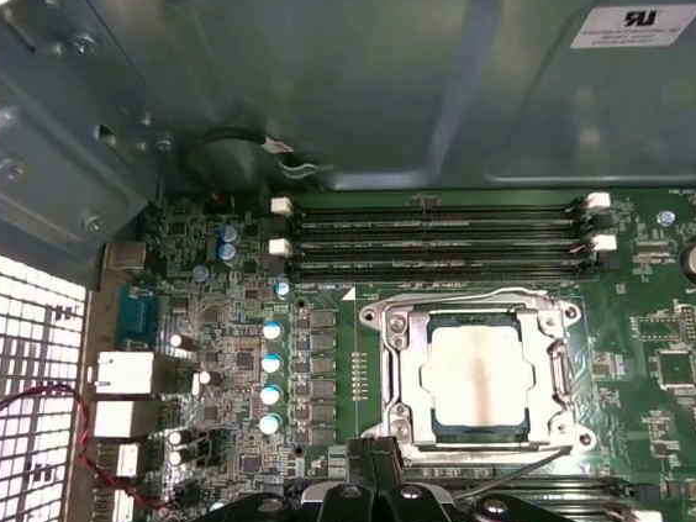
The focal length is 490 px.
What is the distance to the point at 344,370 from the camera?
0.23 metres

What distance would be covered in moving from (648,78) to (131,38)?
16.7 centimetres

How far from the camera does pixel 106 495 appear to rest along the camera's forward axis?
7.85 inches

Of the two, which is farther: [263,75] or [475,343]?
[475,343]

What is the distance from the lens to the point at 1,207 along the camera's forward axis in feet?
0.47

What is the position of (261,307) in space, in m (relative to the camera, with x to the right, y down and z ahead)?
(-0.042, 0.023, 0.235)

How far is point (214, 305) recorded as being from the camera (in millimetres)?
235

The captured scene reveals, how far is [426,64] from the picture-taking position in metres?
0.16

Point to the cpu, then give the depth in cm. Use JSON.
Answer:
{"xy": [478, 375], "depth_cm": 21.6}

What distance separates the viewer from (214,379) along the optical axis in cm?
21.9

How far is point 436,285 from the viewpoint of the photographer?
235 millimetres

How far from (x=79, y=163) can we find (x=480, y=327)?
0.17m

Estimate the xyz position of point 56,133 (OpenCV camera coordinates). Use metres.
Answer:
(-0.084, -0.037, 0.140)

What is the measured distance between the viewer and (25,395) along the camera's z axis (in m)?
0.16

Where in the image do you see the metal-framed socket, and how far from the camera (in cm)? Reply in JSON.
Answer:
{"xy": [393, 375], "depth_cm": 22.0}

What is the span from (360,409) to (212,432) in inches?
2.63

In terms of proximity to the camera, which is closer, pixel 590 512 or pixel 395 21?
pixel 395 21

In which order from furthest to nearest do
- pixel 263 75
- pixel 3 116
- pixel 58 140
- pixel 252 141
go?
pixel 252 141 > pixel 263 75 > pixel 58 140 > pixel 3 116

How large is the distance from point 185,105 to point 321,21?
6.4 centimetres
